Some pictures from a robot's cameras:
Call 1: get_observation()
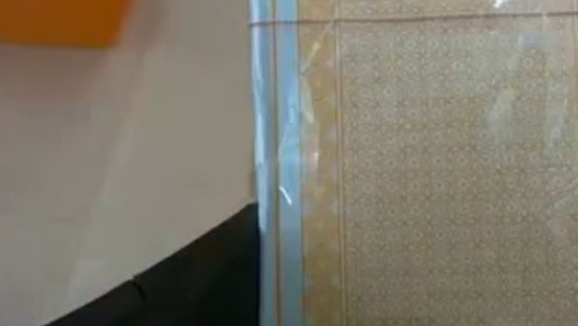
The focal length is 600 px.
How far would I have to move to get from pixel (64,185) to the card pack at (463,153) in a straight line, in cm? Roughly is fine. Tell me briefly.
Roughly 12 cm in a straight line.
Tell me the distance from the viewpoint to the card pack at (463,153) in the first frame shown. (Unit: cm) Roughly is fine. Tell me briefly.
9 cm.
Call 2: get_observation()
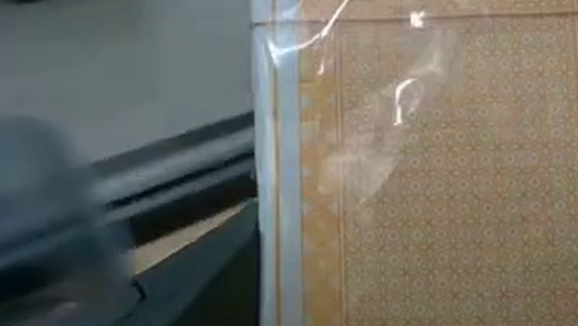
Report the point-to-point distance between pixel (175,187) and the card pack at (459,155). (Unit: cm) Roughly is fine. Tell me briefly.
Just about 22 cm.
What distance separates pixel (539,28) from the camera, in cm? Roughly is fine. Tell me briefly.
I'd estimate 9 cm.
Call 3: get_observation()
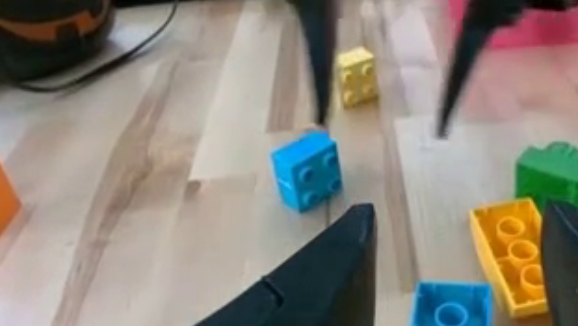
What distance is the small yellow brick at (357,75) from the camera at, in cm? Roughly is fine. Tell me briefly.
Maybe 42 cm.
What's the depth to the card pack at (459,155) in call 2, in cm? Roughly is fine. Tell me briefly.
Roughly 9 cm.
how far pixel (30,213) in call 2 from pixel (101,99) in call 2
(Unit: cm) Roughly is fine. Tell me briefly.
Looks like 167 cm.
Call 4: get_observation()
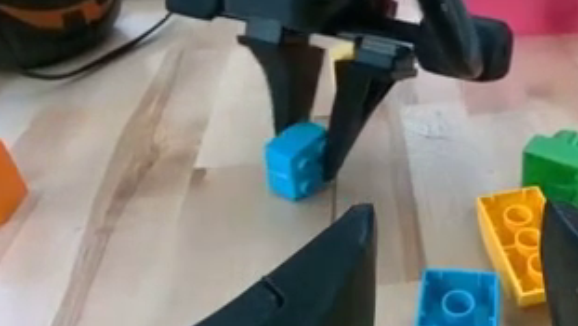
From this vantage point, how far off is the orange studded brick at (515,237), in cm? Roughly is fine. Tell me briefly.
The camera is 26 cm from the orange studded brick at (515,237).
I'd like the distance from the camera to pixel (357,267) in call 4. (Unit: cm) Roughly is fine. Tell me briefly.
Roughly 8 cm from the viewpoint.
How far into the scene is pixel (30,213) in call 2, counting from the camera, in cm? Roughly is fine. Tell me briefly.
The camera is 23 cm from pixel (30,213) in call 2.
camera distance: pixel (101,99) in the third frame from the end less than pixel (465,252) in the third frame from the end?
No
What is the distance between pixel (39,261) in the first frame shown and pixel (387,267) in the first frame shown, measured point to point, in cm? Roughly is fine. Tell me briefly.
About 11 cm apart.
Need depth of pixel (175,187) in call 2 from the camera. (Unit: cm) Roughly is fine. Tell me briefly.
Roughly 29 cm.
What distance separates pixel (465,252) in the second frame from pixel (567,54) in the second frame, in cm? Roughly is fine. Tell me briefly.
3 cm
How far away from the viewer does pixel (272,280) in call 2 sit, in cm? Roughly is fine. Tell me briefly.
The camera is 9 cm from pixel (272,280) in call 2.
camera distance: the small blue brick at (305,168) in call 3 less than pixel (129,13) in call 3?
Yes
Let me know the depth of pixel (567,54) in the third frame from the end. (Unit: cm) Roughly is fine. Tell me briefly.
It's about 9 cm away.
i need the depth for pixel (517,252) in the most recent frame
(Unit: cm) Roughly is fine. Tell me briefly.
That's 25 cm.
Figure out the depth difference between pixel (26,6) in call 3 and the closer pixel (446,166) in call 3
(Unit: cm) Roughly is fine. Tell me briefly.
Close to 14 cm.
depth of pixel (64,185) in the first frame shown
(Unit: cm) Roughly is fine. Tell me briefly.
It's roughly 18 cm from the lens.
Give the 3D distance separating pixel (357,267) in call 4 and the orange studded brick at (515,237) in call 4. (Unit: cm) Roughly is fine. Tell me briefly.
I'd say 20 cm.
